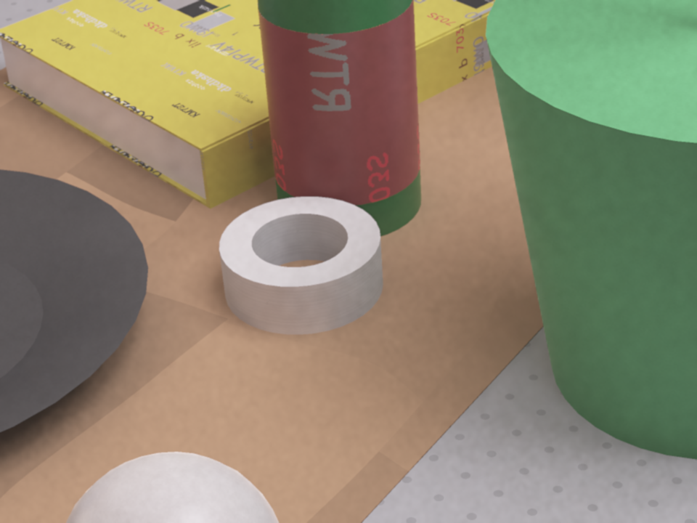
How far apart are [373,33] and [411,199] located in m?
0.071

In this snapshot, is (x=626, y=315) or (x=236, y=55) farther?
(x=236, y=55)

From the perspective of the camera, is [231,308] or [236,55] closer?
[231,308]

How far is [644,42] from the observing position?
415 mm

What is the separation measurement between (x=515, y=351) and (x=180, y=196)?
154 millimetres

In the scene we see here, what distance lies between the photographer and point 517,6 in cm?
43.7

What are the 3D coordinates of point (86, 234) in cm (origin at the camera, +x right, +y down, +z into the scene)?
(-9.0, -0.9, 54.1)

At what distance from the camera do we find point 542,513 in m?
0.435

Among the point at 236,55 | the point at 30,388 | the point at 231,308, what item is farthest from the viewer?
the point at 236,55

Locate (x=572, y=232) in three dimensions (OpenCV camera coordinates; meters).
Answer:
(0.059, -0.008, 0.415)

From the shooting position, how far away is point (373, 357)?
49.7 cm

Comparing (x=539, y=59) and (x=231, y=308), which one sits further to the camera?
(x=231, y=308)

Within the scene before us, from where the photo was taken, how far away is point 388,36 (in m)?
0.513

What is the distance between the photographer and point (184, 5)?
66.1 cm

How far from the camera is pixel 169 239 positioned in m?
0.559

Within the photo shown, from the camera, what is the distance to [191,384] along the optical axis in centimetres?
49.1

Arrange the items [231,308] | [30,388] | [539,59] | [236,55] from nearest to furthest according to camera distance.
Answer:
1. [539,59]
2. [30,388]
3. [231,308]
4. [236,55]

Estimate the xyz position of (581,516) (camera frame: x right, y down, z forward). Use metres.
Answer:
(0.064, 0.070, 0.433)

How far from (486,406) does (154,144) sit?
185 mm

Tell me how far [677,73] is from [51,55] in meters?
0.308

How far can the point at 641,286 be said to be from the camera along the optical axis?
1.345ft

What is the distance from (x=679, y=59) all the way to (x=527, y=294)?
0.434 feet
